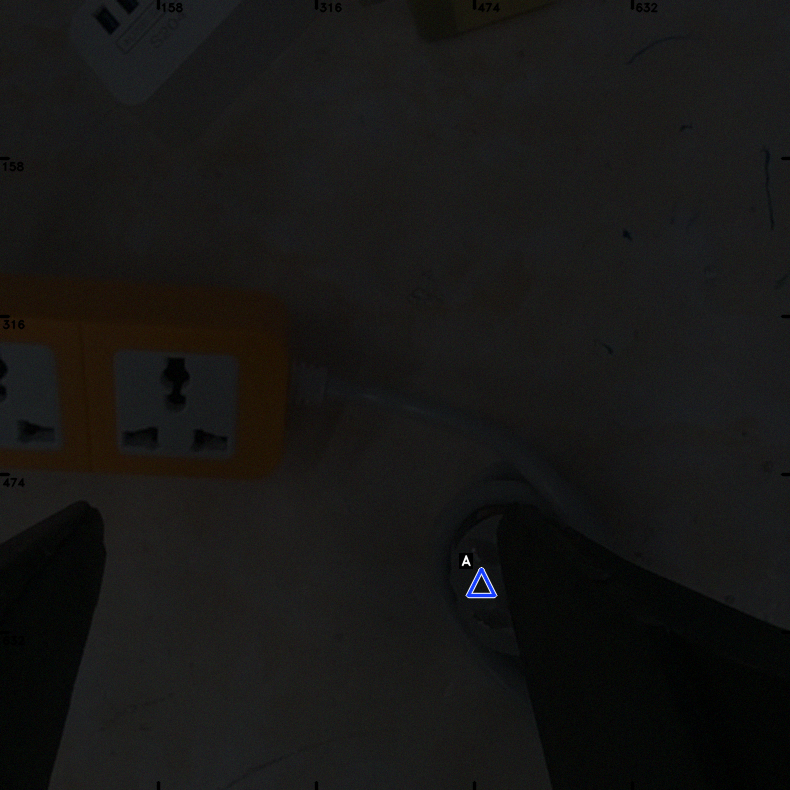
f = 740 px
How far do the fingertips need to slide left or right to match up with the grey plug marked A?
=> right 5.0 cm
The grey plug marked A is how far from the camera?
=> about 21.7 cm
